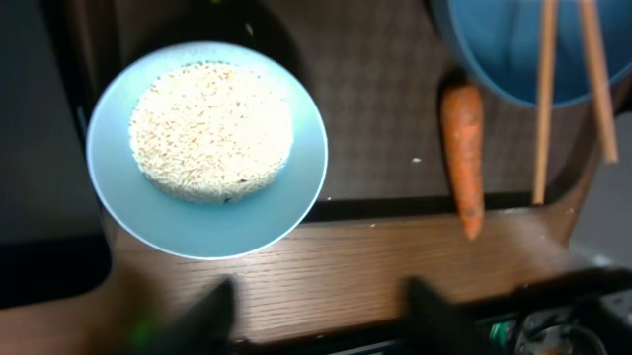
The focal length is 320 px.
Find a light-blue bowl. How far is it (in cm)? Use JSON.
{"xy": [194, 231], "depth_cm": 19.4}
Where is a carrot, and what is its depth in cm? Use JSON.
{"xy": [461, 105], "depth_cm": 22.7}
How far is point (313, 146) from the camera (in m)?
0.194
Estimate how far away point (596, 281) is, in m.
0.419
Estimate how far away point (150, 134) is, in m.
0.183
